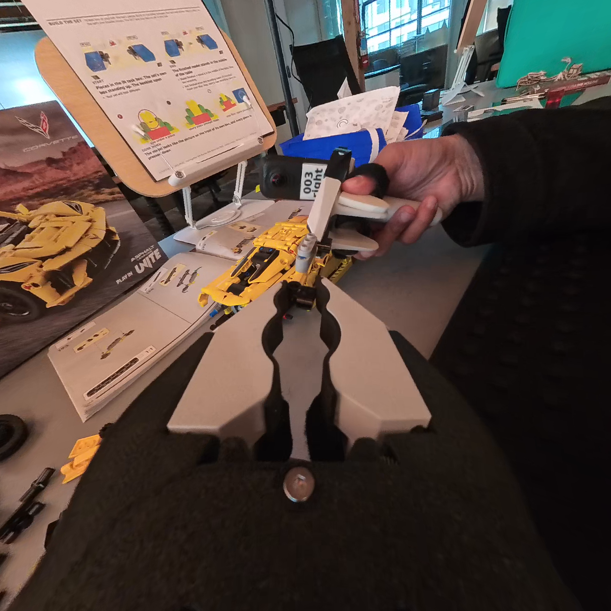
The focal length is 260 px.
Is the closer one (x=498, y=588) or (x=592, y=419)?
(x=498, y=588)

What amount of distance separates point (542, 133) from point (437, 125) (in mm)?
806

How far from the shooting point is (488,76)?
8.348 ft

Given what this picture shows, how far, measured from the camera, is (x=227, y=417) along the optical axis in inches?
2.57

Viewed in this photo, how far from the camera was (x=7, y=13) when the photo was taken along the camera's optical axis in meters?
2.695

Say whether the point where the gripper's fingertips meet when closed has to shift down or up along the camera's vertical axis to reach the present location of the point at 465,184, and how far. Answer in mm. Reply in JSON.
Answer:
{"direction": "up", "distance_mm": 99}

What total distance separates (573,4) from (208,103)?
4.062 ft

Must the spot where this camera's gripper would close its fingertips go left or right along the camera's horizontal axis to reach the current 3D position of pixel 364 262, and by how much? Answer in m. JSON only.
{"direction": "right", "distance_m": 0.080}

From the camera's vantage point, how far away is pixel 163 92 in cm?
43.9

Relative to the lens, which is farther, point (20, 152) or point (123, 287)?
point (123, 287)

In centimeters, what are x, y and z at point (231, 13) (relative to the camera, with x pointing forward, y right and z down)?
(356.2, -102.4, -405.3)

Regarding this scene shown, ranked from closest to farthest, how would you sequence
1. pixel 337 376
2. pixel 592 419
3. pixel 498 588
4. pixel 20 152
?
pixel 498 588, pixel 337 376, pixel 592 419, pixel 20 152

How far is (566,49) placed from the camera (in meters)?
0.874

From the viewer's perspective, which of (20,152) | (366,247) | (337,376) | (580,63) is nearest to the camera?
(337,376)

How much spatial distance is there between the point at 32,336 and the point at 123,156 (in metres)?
0.300

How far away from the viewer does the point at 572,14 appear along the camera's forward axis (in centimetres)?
83.1

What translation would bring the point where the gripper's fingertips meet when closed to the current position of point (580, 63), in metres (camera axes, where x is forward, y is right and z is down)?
(0.717, 0.933, -0.808)

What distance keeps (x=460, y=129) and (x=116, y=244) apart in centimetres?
50.4

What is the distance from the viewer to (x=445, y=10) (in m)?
4.960

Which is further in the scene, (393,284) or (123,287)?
(123,287)

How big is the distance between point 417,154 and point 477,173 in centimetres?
6.1

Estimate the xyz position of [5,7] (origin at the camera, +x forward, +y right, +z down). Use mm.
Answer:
(2731, -3192, -3179)

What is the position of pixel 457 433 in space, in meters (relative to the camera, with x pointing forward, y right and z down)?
(0.062, 0.037, 0.031)

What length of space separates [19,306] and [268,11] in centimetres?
86.7

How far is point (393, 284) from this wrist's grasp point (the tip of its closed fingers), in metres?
0.181

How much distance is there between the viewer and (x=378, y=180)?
0.213m

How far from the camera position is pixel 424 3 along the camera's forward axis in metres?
4.865
